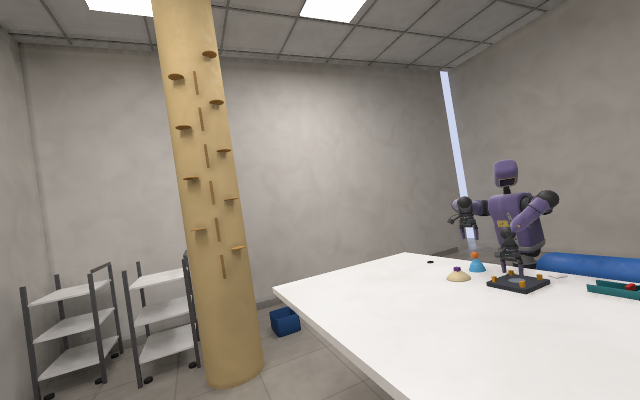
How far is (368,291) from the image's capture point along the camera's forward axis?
4.591 feet

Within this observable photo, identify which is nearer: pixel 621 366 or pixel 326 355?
pixel 621 366

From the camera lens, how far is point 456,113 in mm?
5460

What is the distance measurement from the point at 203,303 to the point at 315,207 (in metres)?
2.306

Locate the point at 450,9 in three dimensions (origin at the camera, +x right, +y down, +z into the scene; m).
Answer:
(1.631, -2.381, 3.572)

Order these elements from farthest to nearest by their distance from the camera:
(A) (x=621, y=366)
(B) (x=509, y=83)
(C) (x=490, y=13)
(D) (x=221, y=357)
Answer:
(B) (x=509, y=83) > (C) (x=490, y=13) > (D) (x=221, y=357) > (A) (x=621, y=366)

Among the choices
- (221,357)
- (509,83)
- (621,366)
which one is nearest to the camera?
(621,366)

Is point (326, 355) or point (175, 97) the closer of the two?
point (175, 97)

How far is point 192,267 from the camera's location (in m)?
2.182

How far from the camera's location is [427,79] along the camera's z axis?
17.365 feet

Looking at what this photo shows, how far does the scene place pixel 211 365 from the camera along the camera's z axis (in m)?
2.134

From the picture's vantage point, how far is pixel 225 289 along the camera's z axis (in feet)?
7.007

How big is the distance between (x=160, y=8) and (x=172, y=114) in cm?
81.0

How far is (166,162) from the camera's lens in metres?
3.457

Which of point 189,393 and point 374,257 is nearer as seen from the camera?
point 189,393

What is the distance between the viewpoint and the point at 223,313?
2122mm

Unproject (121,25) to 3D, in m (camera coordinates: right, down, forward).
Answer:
(-2.069, -1.819, 2.978)

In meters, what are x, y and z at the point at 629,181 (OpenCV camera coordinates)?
(3.727, -0.223, 3.441)

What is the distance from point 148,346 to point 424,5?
4.689 meters

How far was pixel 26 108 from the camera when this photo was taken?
2969 mm

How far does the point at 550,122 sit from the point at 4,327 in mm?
6378

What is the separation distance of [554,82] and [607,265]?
13.284 feet

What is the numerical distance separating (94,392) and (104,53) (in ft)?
11.340
